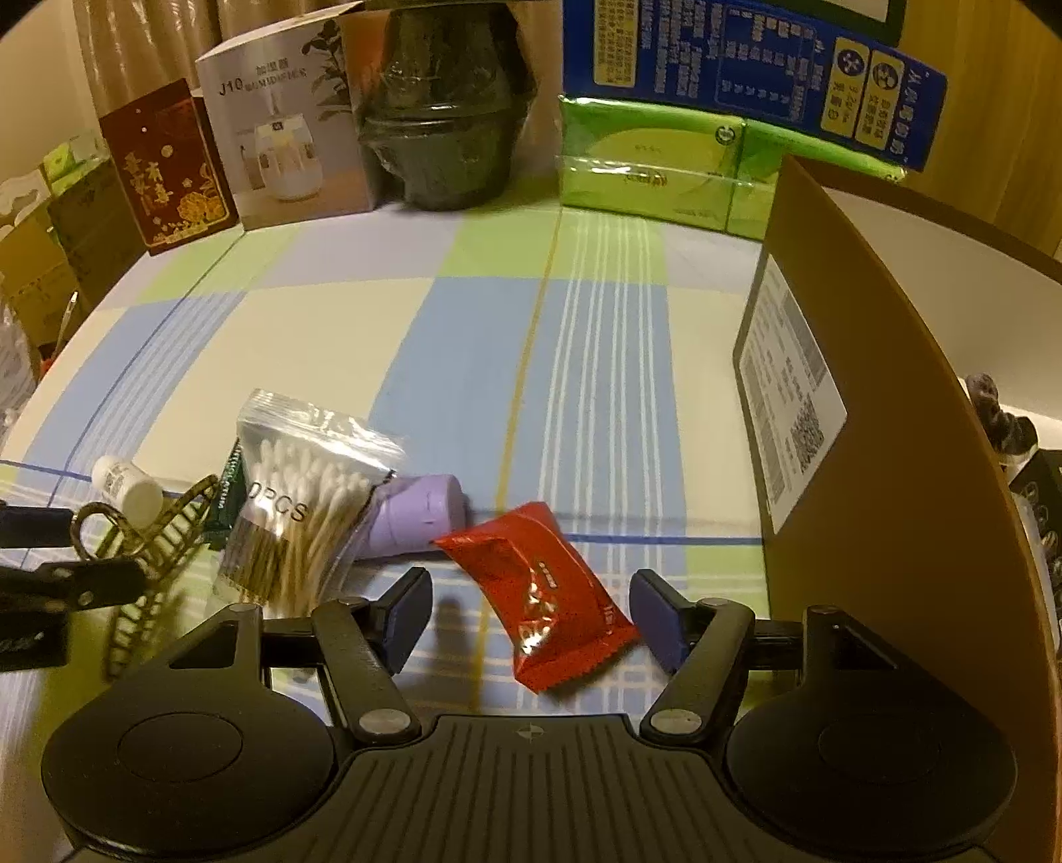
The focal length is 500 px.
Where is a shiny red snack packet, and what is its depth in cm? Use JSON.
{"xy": [541, 591], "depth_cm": 14.1}
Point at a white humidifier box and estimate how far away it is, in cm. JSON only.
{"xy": [293, 127], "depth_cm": 28.3}
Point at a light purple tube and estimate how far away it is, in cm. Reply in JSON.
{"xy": [415, 515], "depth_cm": 16.6}
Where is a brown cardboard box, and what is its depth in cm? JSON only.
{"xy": [863, 478], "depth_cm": 10.5}
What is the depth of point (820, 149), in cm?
24.1
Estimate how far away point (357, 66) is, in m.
0.257
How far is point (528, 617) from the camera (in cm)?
13.9
